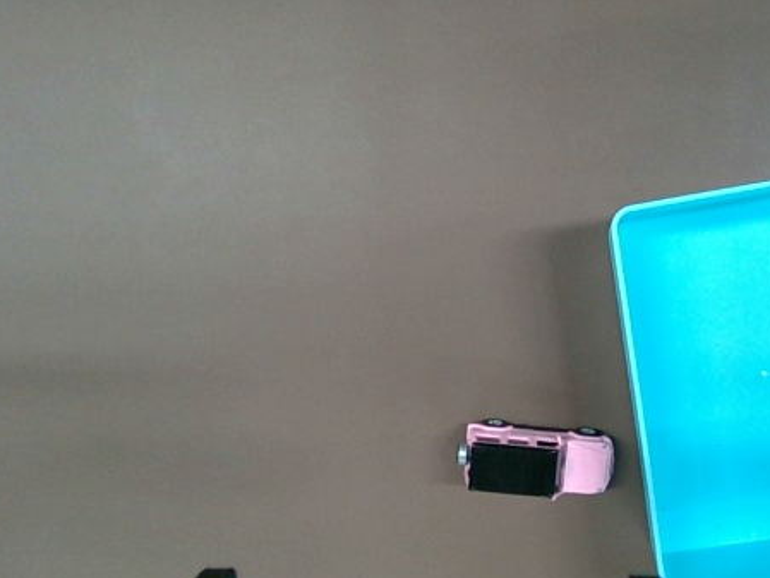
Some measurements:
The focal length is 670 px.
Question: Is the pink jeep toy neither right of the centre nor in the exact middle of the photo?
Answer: No

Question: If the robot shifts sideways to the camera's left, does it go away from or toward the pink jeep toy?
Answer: Away from

